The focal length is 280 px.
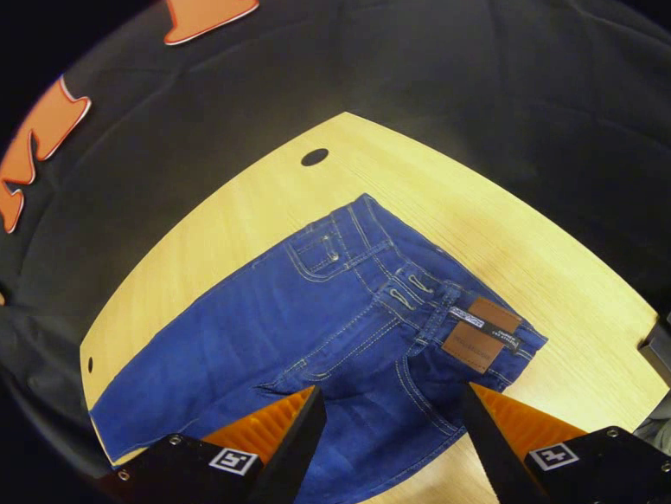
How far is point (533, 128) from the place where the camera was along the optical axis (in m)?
0.467

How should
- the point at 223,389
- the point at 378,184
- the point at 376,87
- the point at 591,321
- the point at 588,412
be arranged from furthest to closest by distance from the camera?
the point at 376,87
the point at 378,184
the point at 223,389
the point at 591,321
the point at 588,412

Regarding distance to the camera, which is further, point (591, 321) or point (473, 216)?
point (473, 216)

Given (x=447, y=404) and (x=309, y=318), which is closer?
(x=447, y=404)

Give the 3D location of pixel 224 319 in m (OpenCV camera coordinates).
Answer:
(-0.143, 0.091, 0.322)

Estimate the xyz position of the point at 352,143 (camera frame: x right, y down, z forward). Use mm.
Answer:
(23, -224, 471)

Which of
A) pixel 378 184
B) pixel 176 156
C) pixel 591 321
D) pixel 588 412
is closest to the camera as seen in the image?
pixel 588 412

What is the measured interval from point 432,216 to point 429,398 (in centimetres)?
21.8

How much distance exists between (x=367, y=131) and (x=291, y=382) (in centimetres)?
48.0

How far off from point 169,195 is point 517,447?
64.5 cm

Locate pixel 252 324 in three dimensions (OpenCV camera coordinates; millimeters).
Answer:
(-97, 90, 297)

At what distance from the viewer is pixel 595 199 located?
41.5 centimetres

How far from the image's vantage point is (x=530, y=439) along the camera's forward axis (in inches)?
2.35

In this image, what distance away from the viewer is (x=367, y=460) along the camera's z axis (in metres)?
0.159

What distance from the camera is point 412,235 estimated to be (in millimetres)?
288

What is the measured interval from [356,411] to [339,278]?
0.147 metres

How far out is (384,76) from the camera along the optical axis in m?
0.498

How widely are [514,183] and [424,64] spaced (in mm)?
425

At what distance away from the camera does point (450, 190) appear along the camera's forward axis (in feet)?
1.028

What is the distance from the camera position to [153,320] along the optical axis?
41.3cm

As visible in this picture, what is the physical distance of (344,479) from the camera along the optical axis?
0.154 meters

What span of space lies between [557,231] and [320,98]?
0.537 m

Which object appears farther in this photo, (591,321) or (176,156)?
(176,156)
